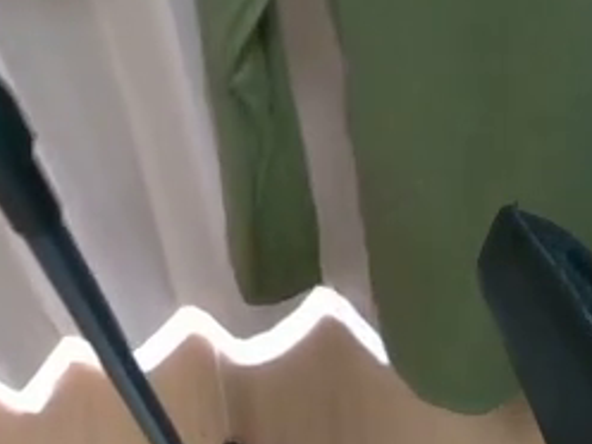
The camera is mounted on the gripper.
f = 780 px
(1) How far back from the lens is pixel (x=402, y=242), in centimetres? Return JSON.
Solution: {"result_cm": 48.8}
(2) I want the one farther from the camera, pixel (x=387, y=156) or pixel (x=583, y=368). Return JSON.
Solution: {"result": "pixel (x=387, y=156)"}
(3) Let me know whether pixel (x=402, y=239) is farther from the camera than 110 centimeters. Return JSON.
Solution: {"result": false}
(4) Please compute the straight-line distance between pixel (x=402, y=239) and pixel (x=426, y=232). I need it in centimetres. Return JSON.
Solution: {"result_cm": 1.7}
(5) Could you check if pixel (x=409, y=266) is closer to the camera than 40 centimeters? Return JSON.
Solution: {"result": false}
